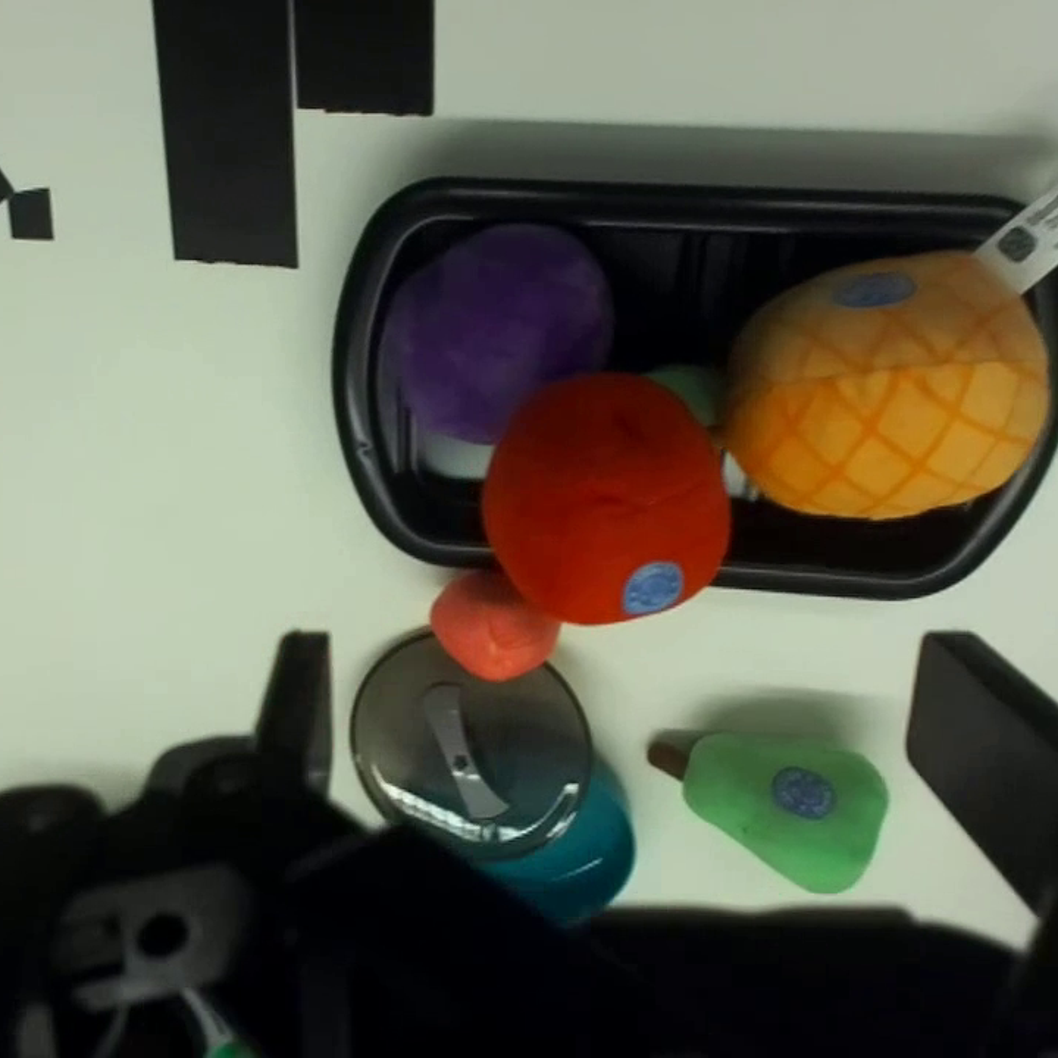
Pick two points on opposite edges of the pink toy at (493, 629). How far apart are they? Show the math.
Physical size ≈ 4.9 cm
Edge pixels: (444, 588), (537, 667)
Size in the image = √((537 − 444)² + (667 − 588)²) = 122 px
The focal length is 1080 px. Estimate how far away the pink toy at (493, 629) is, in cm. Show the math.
Depth = focal length × physical size ÷ size in the image = 1080 × 4.9 ÷ 122 = 43.4 cm
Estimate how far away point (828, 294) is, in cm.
33.7
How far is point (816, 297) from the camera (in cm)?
33.9
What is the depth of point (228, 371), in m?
0.44
